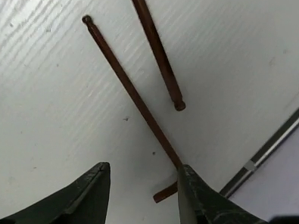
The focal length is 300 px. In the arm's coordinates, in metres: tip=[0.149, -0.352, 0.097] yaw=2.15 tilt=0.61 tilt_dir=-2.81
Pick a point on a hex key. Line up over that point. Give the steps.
Hex key: at (128, 85)
Spot straight below the gripper: (130, 129)
Error right in the image: about -0.001 m
Error up in the image: about 0.034 m
Image right, in the arm's axes = (cos(yaw), sin(yaw)) = (cos(2.15), sin(2.15)) = (-0.547, 0.837)
Image up, in the arm's axes = (-sin(yaw), cos(yaw)) = (-0.837, -0.547)
Move = error right * image right + error up * image up = -0.001 * (-0.547, 0.837) + 0.034 * (-0.837, -0.547) = (-0.028, -0.019) m
New position = tip + move = (0.149, -0.352) + (-0.028, -0.019) = (0.121, -0.371) m
Distance to move = sqrt((-0.028)^2 + (-0.019)^2) = 0.034 m
Lined up already (within 0.02 m)? 0.034 >= 0.02, so no
